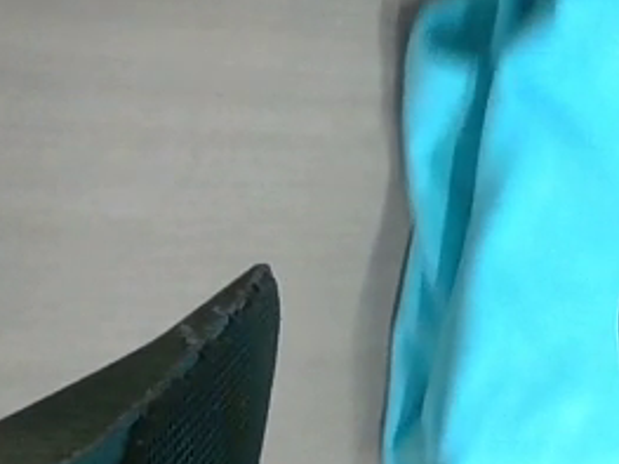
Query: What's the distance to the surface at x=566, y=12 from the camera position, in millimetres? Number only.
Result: 214
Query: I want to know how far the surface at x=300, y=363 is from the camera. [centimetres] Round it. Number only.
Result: 29
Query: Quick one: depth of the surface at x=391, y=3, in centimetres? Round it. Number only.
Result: 24
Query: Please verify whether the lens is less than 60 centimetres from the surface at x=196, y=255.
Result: Yes
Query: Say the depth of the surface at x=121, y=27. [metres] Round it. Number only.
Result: 0.23
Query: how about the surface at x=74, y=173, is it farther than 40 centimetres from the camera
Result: No
